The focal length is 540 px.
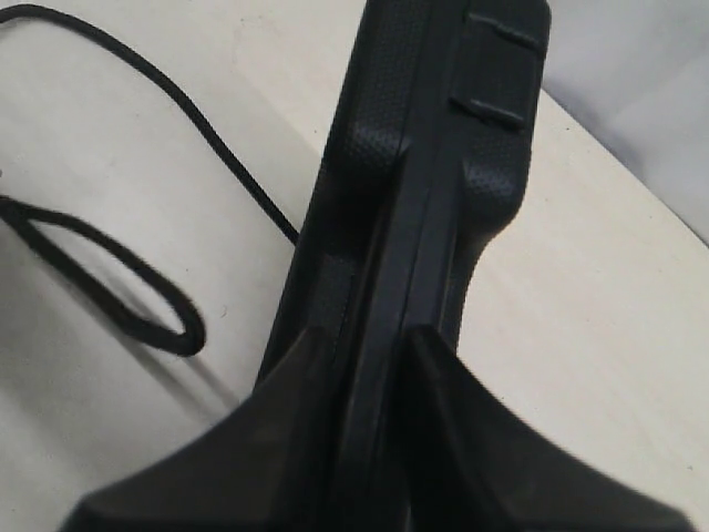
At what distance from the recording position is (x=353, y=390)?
100 millimetres

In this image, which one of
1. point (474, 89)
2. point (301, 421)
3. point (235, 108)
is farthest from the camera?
point (235, 108)

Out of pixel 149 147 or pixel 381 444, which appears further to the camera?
pixel 149 147

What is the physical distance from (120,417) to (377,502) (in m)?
0.197

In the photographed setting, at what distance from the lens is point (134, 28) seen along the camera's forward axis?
0.324 m

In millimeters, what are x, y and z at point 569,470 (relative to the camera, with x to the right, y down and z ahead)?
(26, 27, 66)

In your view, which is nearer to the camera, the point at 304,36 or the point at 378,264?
the point at 378,264

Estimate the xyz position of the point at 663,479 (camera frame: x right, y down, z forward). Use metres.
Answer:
(0.195, 0.146, 0.346)

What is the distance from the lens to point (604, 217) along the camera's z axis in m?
0.382

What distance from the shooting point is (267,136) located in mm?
330

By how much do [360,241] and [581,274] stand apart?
0.267 meters

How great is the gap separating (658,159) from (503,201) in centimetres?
34.0

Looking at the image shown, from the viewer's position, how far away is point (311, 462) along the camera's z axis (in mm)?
66

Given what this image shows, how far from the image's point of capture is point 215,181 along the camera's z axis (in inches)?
12.34

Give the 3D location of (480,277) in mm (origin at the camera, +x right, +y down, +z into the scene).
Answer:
(81, 20, 346)

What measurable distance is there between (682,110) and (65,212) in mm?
410

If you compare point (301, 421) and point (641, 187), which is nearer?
point (301, 421)

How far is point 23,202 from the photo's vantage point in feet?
0.933

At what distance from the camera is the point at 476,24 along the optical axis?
0.147 metres

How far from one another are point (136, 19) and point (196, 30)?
34 millimetres

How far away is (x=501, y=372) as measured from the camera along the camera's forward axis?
0.335 metres

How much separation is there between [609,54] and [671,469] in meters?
0.285

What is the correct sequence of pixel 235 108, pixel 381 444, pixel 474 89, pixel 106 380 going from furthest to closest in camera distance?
pixel 235 108 > pixel 106 380 > pixel 474 89 > pixel 381 444
